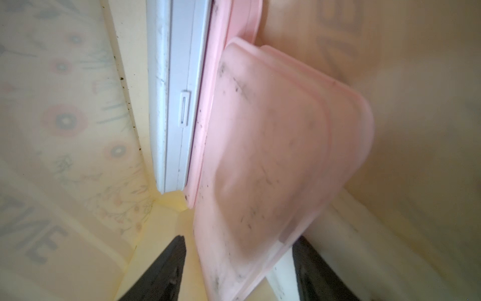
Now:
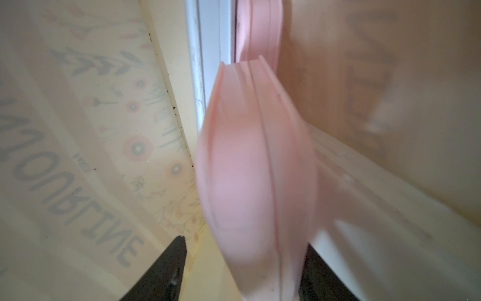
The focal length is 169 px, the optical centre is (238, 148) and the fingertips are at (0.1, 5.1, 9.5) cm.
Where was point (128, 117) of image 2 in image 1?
[53, 79]
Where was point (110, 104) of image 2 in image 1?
[24, 57]
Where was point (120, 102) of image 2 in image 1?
[41, 57]
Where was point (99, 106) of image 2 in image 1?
[5, 56]
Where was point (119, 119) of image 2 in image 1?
[37, 79]
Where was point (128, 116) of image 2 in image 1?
[53, 78]
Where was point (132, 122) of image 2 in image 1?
[59, 86]
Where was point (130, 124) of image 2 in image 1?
[55, 88]
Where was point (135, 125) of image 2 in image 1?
[62, 90]
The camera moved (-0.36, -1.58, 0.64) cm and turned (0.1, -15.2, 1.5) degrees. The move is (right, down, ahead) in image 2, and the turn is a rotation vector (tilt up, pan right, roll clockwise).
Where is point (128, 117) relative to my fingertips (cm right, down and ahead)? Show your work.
In image 1: (53, 79)
Lens distortion: small, but non-square pixels can throw off triangulation
Depth ~ 17.8 cm
Right of the camera ~ -11.7 cm
Down from the camera ~ -3.1 cm
From the fingertips = (right, down, depth) - fingertips = (-11.7, -3.1, 17.8) - (0.1, 5.1, 9.5) = (-11.8, -8.2, 8.3) cm
Between the fingers? no
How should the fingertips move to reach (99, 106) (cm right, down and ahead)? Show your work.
In image 1: (5, 56)
Lens distortion: small, but non-square pixels can throw off triangulation
Depth ~ 15.7 cm
Right of the camera ~ -13.0 cm
Down from the camera ~ -3.7 cm
From the fingertips = (right, down, depth) - fingertips = (-13.0, -3.7, 15.7) - (0.1, 5.1, 9.5) = (-13.1, -8.8, 6.2) cm
Between the fingers? no
